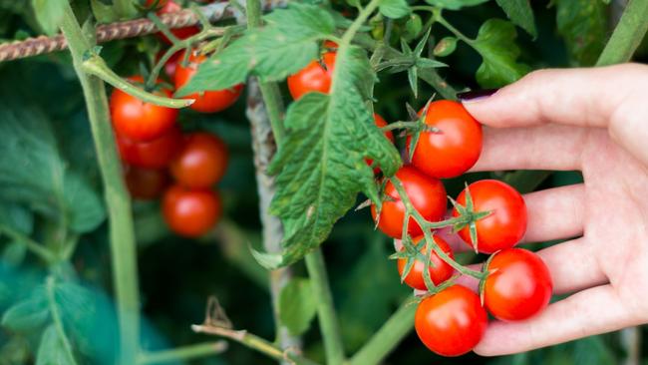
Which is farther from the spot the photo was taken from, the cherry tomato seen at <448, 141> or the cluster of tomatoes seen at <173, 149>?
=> The cluster of tomatoes
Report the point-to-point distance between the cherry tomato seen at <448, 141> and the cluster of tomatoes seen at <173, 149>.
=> ~0.164 m
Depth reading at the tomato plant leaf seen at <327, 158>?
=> ~0.365 m
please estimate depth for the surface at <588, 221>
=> ~0.451 m
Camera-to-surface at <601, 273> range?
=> ~0.451 m
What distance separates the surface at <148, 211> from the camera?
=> ~0.634 m
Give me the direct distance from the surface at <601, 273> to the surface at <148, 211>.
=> ~0.275 m
